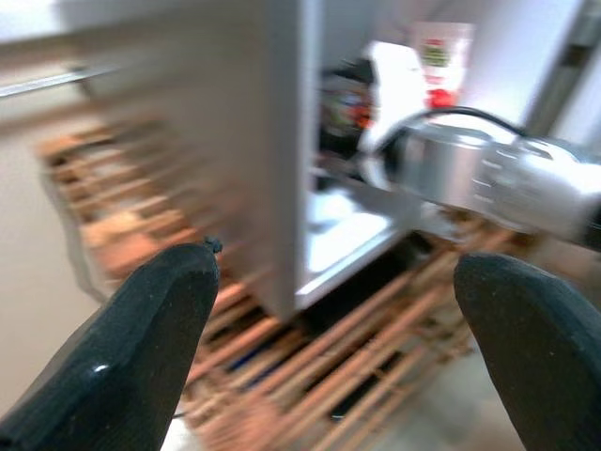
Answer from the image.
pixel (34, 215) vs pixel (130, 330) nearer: pixel (130, 330)
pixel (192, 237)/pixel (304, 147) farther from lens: pixel (192, 237)
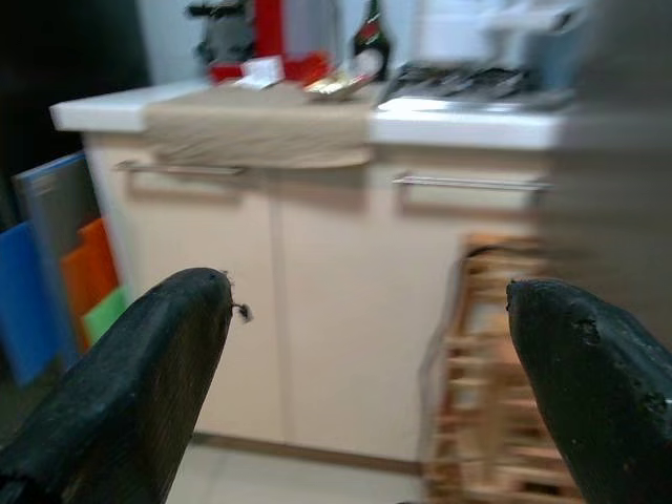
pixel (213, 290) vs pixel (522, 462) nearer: pixel (213, 290)
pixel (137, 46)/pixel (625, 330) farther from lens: pixel (137, 46)
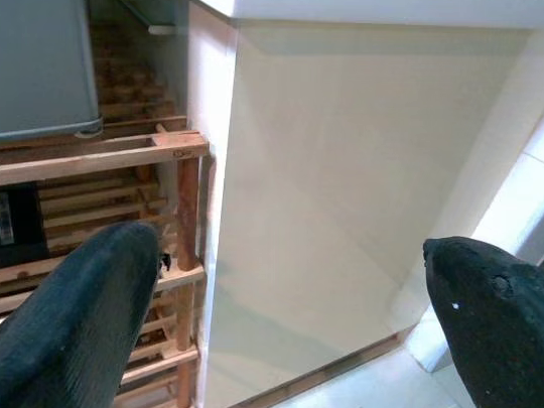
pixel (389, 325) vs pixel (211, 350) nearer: pixel (211, 350)
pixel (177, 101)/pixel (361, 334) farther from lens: pixel (361, 334)
